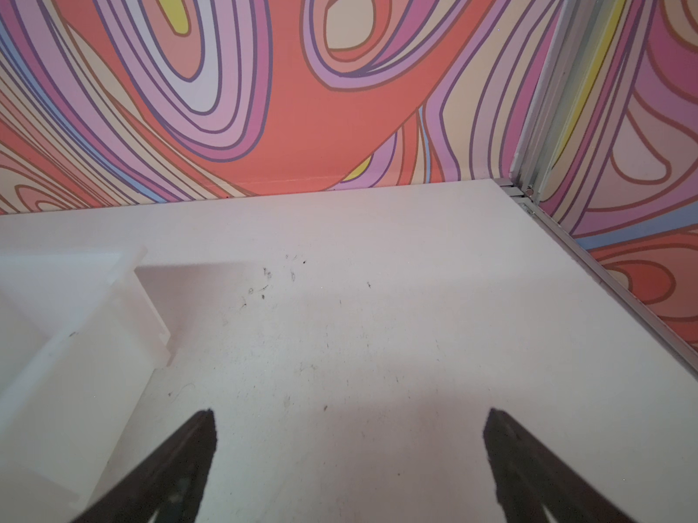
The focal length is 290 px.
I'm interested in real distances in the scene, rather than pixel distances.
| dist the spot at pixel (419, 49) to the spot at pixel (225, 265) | 332 mm |
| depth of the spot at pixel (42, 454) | 129 mm |
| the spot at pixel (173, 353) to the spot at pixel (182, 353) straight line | 7 mm |
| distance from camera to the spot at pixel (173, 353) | 225 mm |
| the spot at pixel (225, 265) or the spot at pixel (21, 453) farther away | the spot at pixel (225, 265) |
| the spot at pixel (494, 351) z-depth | 219 mm |
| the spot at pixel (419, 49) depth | 359 mm |
